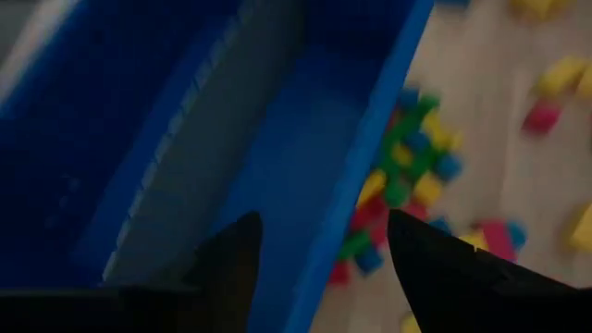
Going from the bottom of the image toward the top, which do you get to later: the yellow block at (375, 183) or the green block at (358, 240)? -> the yellow block
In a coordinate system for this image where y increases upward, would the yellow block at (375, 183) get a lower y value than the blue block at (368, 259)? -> no
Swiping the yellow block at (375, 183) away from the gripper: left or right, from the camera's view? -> right
